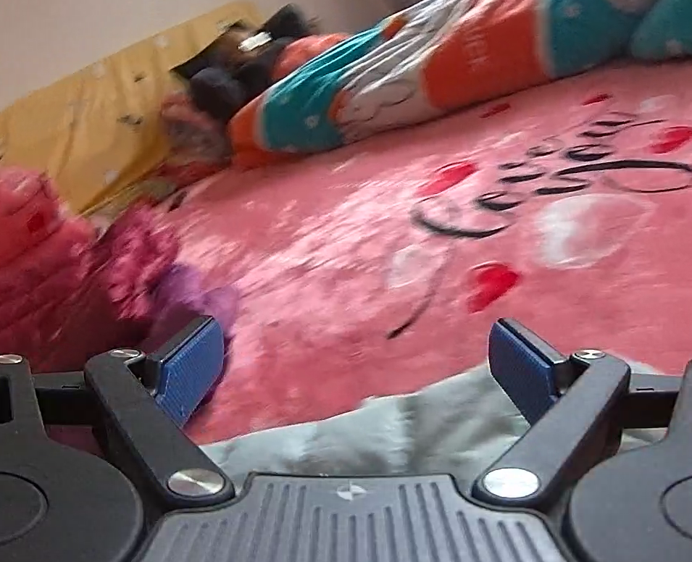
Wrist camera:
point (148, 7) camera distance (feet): 6
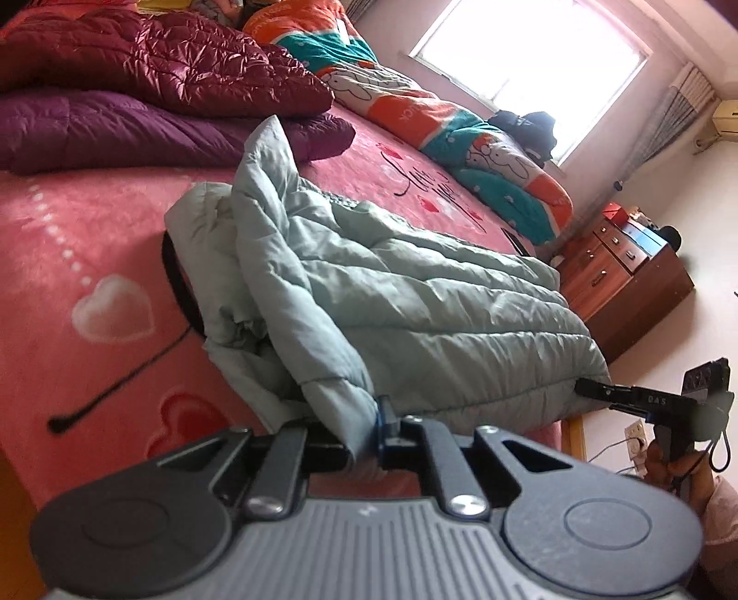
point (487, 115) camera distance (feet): 6
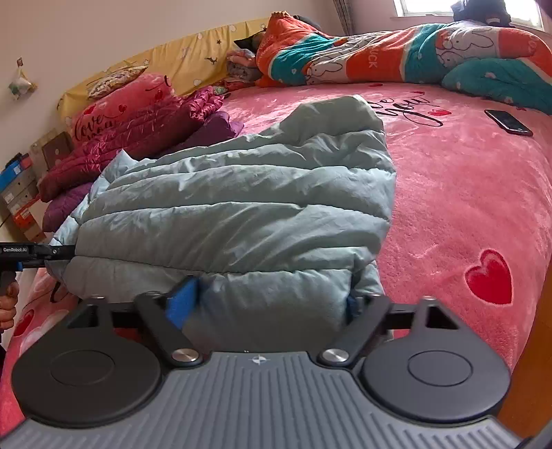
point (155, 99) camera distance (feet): 4
